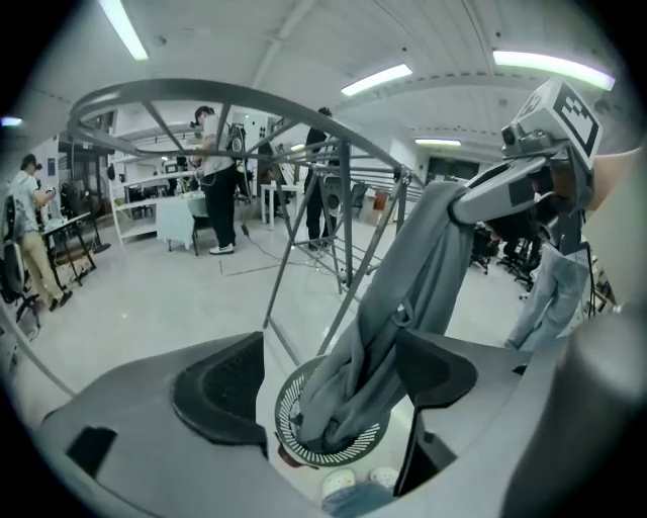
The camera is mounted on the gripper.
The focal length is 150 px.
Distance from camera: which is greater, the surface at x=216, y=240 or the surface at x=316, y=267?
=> surface at x=216, y=240
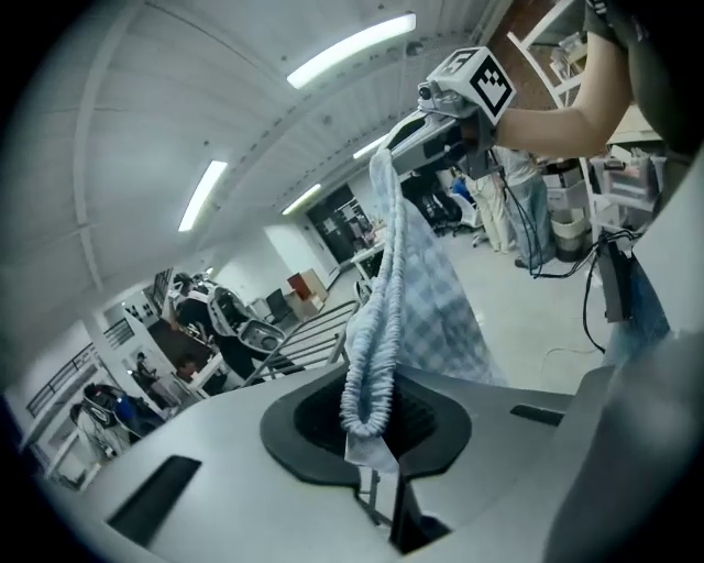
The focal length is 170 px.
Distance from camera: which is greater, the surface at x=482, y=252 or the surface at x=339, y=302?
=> surface at x=339, y=302
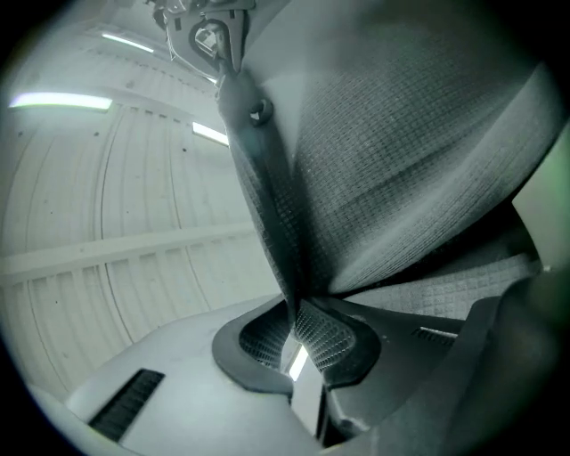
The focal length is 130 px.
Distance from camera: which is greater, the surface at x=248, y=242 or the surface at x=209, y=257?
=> surface at x=248, y=242
